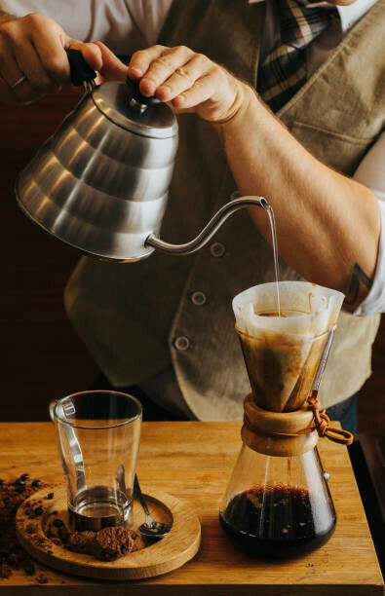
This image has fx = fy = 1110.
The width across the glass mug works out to 7.0cm.
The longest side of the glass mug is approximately 12.4cm.
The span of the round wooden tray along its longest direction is 16.0cm.
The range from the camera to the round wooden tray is 94.5cm.
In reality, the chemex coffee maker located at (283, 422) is 9.6cm wide.
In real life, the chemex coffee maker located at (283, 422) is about 24.4cm long.
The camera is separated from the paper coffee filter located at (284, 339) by 94.0cm.
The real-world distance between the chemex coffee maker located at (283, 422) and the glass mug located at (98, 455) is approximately 16.9cm.
